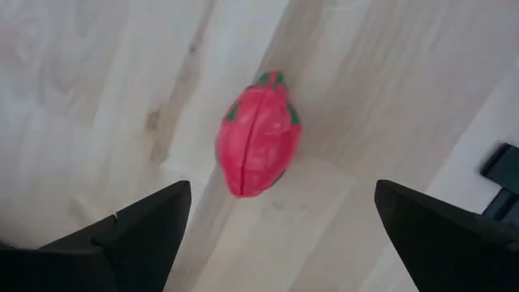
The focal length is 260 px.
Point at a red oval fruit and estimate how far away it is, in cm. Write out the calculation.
Position in the image: (257, 140)
Opposite edges: (240, 93), (274, 182)
Size in pixels = √((274 - 240)² + (182 - 93)²) = 95 px
Real size ≈ 5.3 cm
Depth = focal length × real size / size in pixels = 260 × 5.3 / 95 = 14.5 cm
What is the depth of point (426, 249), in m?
0.079
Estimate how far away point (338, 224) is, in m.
0.192
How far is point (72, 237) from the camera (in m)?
0.062
